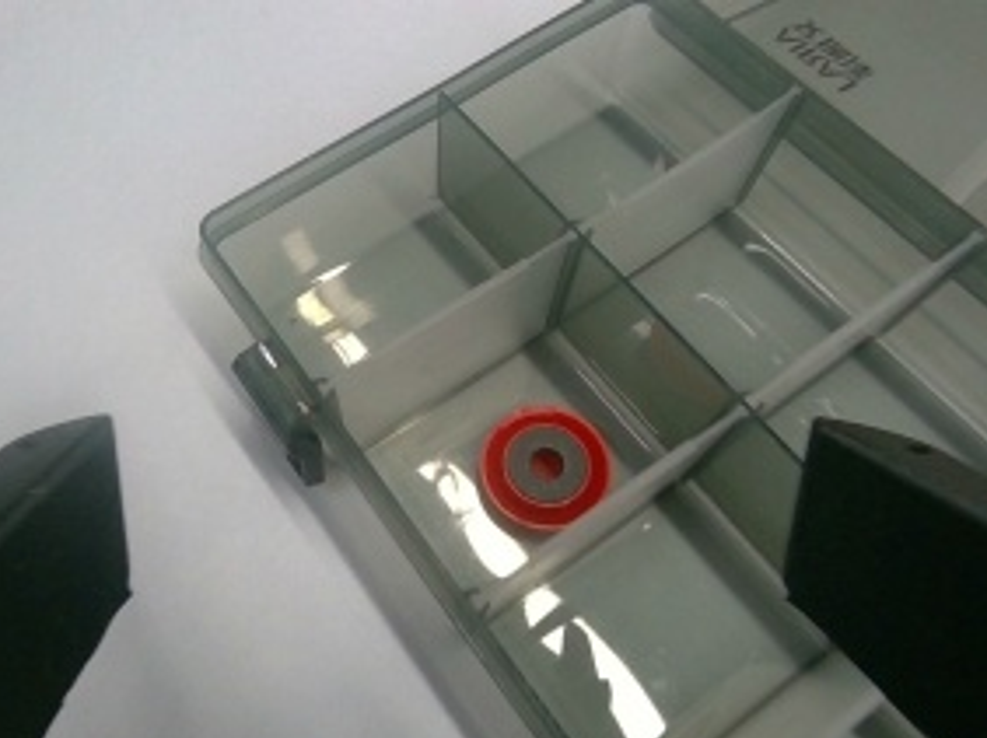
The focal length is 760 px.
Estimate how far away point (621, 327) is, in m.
0.161
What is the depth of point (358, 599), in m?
0.170
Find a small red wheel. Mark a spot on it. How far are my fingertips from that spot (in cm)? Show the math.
Where the fingertips would meet: at (443, 463), depth ≈ 11.2 cm
Small red wheel: at (547, 463), depth ≈ 17.4 cm
Forward = object depth − fingertip depth = 17.4 − 11.2 = 6.2 cm
Right of the fingertips ≈ 2.9 cm
Down from the fingertips ≈ 0.4 cm
Straight-line distance = √(forward² + right² + down²) = √(6.2² + 2.9² + 0.4²) = 6.9 cm
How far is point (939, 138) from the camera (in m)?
0.205
